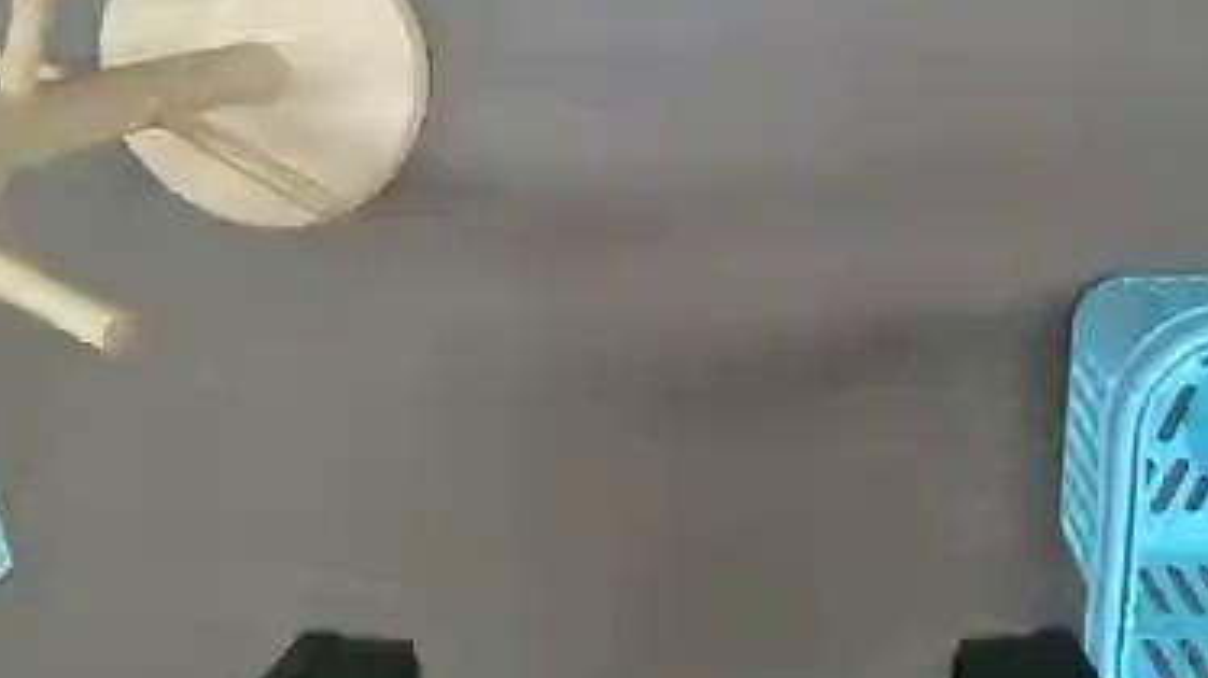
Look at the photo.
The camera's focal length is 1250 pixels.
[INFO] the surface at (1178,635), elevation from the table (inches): 3.2
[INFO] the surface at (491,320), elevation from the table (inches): 0.0
